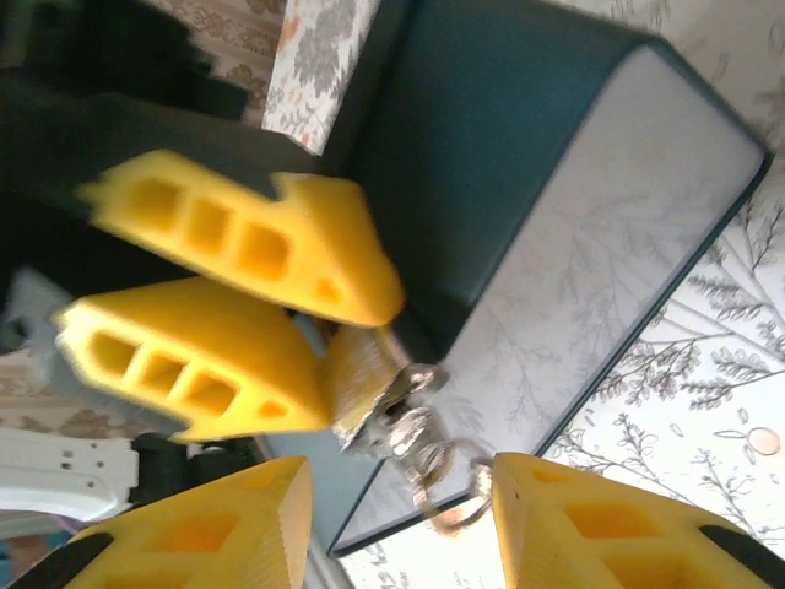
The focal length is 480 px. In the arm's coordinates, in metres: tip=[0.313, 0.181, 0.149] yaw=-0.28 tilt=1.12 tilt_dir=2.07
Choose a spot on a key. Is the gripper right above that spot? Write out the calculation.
Key: at (411, 399)
Going straight down, the gripper lands at: (719, 443)
Gap right in the image: about -0.006 m
Gap up in the image: about 0.015 m
Image right, in the arm's axes = (cos(yaw), sin(yaw)) = (cos(-0.28), sin(-0.28)) = (0.961, -0.276)
Image up, in the arm's axes = (-sin(yaw), cos(yaw)) = (0.276, 0.961)
Move = gap right * image right + gap up * image up = -0.006 * (0.961, -0.276) + 0.015 * (0.276, 0.961) = (-0.002, 0.016) m
Goal = tip + move = (0.313, 0.181) + (-0.002, 0.016) = (0.311, 0.197) m
Distance to move = sqrt((-0.002)^2 + 0.016^2) = 0.016 m
Lined up (within 0.02 m)? 0.016 < 0.02, so yes
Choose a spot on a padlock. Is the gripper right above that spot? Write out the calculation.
Padlock: at (356, 368)
Going straight down, the gripper lands at: (719, 443)
Gap right in the image: about -0.015 m
Gap up in the image: about 0.023 m
Image right, in the arm's axes = (cos(yaw), sin(yaw)) = (cos(-0.28), sin(-0.28)) = (0.961, -0.276)
Image up, in the arm's axes = (-sin(yaw), cos(yaw)) = (0.276, 0.961)
Move = gap right * image right + gap up * image up = -0.015 * (0.961, -0.276) + 0.023 * (0.276, 0.961) = (-0.008, 0.026) m
Goal = tip + move = (0.313, 0.181) + (-0.008, 0.026) = (0.305, 0.207) m
Distance to move = sqrt((-0.008)^2 + 0.026^2) = 0.027 m
Lined up (within 0.02 m)? 0.027 >= 0.02, so no
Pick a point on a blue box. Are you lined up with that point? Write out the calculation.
Blue box: at (515, 209)
Going straight down, the gripper lands at: (719, 443)
Gap right in the image: about 0.023 m (as if seen from straight overhead; perspective puts the point's pixel left of the landing spot)
Gap up in the image: about 0.051 m
Image right, in the arm's axes = (cos(yaw), sin(yaw)) = (cos(-0.28), sin(-0.28)) = (0.961, -0.276)
Image up, in the arm's axes = (-sin(yaw), cos(yaw)) = (0.276, 0.961)
Move = gap right * image right + gap up * image up = 0.023 * (0.961, -0.276) + 0.051 * (0.276, 0.961) = (0.036, 0.043) m
Goal = tip + move = (0.313, 0.181) + (0.036, 0.043) = (0.349, 0.224) m
Distance to move = sqrt(0.036^2 + 0.043^2) = 0.056 m
Lined up (within 0.02 m)? 0.056 >= 0.02, so no
